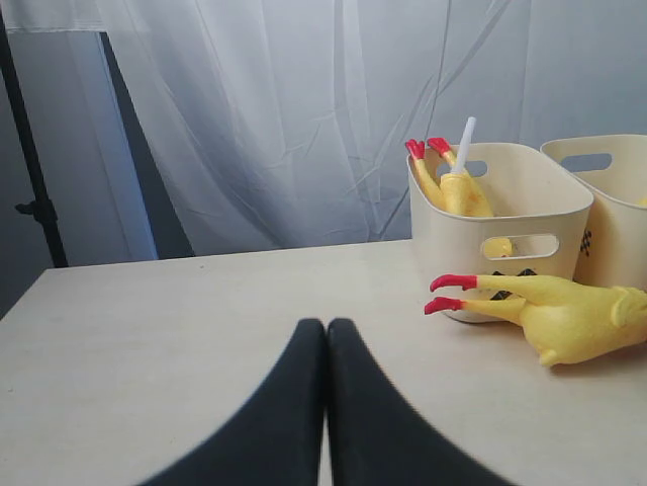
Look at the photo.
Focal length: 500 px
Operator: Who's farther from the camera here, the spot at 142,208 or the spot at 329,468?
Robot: That's the spot at 142,208.
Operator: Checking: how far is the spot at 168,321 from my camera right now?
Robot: About 63.5 cm from the camera.
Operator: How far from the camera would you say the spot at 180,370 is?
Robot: 55.3 cm from the camera.
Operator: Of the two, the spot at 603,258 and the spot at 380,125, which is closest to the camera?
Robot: the spot at 603,258
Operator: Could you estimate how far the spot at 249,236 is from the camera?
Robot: Its depth is about 106.5 cm.
